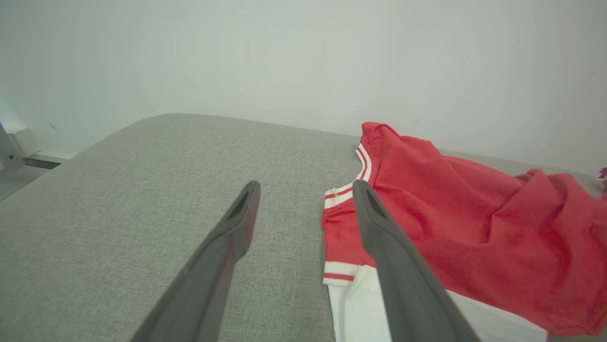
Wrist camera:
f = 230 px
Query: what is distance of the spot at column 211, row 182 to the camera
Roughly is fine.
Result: 11 in
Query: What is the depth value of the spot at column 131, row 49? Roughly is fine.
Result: 21 in
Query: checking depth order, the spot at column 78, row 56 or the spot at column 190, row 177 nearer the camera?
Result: the spot at column 190, row 177
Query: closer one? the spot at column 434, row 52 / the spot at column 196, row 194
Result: the spot at column 196, row 194
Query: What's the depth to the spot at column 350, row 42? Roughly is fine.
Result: 21 in
